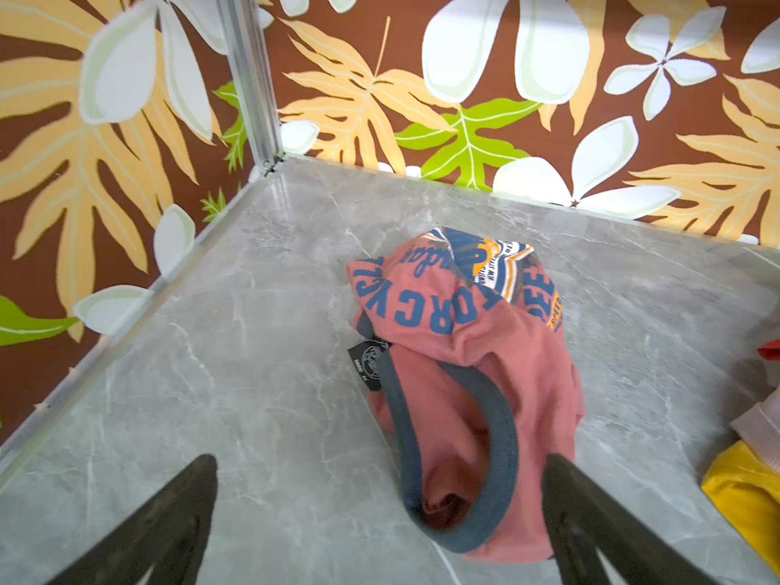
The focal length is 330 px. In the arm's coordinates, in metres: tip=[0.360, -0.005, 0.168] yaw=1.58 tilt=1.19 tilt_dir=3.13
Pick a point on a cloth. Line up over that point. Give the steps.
Cloth: pixel (479, 405)
Spot straight below the gripper: (364, 547)
Error right in the image ≈ 0.070 m
Error up in the image ≈ 0.061 m
Image right, in the arm's axes = (cos(yaw), sin(yaw)) = (cos(1.58), sin(1.58)) = (-0.009, 1.000)
Image up, in the arm's axes = (-sin(yaw), cos(yaw)) = (-1.000, -0.009)
Move = error right · image right + error up · image up = 0.070 · (-0.009, 1.000) + 0.061 · (-1.000, -0.009) = (-0.062, 0.069) m
New position = tip + move = (0.360, -0.005) + (-0.062, 0.069) = (0.298, 0.064) m
Length of the move = √((-0.062)² + 0.069²) = 0.093 m
Lined up already (within 0.02 m)? 0.093 ≥ 0.02, so no
